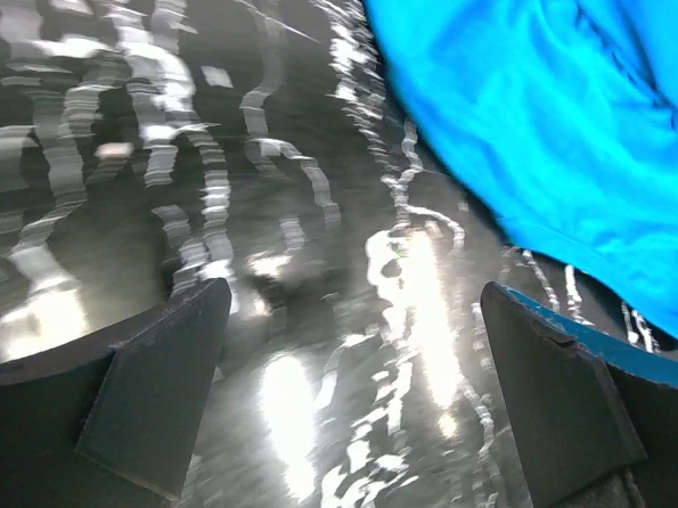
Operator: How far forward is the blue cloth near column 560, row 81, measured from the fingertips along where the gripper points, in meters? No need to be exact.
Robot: 0.17 meters.
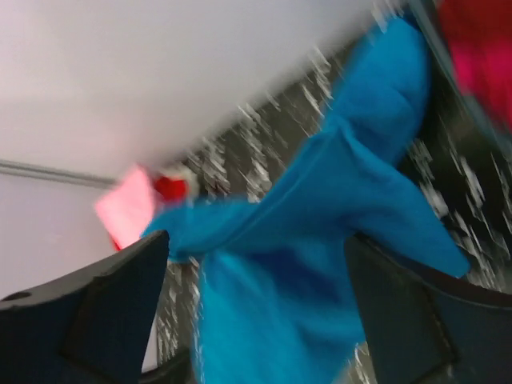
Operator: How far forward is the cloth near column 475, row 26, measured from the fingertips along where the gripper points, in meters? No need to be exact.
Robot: 0.33 meters.
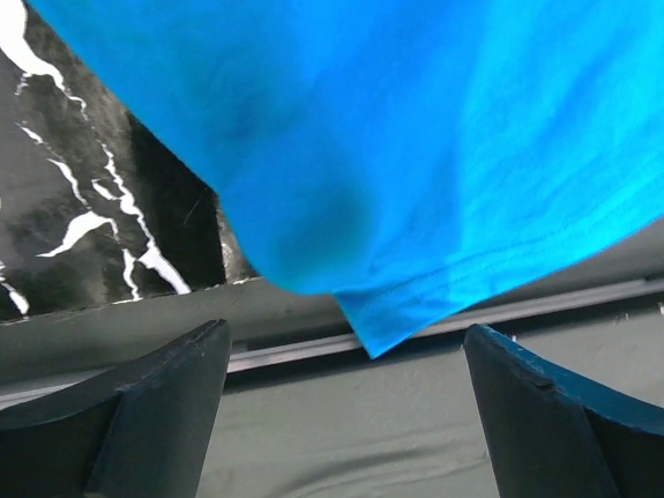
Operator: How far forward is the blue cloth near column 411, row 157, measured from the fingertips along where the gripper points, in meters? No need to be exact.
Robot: 0.03 meters.
